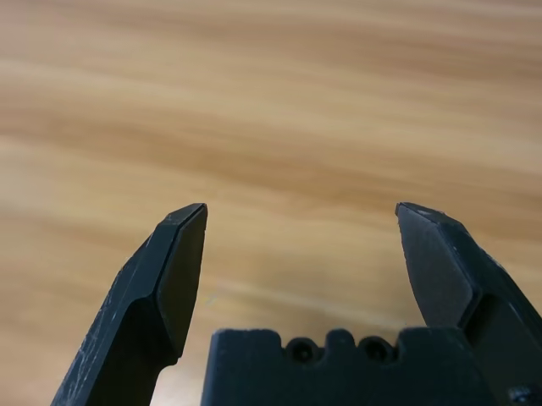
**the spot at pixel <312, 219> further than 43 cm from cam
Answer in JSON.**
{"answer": false}

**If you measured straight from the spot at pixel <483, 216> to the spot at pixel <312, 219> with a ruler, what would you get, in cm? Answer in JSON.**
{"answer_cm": 12.0}

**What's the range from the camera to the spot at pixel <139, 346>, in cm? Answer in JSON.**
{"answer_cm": 7.6}

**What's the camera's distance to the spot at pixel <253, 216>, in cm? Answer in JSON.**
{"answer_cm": 23.9}

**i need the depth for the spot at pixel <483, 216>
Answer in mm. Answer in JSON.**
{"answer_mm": 232}

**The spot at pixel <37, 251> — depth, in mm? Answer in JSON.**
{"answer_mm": 228}

